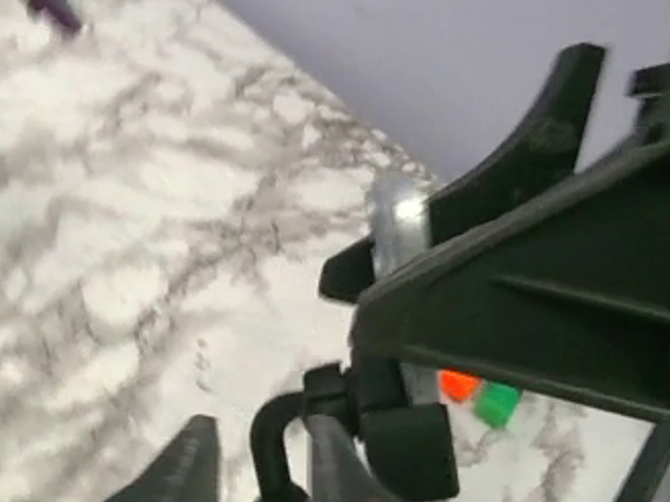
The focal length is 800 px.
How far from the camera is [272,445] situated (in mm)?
250

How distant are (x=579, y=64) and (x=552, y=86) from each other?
0.035 feet

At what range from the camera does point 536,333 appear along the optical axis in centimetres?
19.0

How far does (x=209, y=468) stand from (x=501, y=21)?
701 millimetres

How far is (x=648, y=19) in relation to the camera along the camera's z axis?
688 millimetres

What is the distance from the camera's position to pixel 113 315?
1.644 ft

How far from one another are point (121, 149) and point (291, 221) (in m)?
0.144

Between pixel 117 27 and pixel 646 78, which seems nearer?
pixel 646 78

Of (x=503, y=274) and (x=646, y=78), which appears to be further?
(x=646, y=78)

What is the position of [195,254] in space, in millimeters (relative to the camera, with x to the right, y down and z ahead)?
(-101, 3, 574)

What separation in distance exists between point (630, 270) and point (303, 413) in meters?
0.100

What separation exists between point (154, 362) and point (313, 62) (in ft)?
1.567

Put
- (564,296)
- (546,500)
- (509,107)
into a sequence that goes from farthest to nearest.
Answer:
(509,107) > (546,500) > (564,296)

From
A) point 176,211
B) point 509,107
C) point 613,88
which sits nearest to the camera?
point 176,211

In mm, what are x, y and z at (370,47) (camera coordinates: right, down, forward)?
(35, -204, 837)

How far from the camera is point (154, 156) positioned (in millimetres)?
639

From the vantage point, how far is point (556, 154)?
272 mm

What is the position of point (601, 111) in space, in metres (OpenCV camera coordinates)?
(0.234, -0.122, 0.730)

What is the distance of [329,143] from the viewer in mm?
768

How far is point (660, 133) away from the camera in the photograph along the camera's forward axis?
0.608ft

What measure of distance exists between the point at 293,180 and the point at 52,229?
8.94 inches

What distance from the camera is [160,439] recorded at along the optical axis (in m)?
0.447
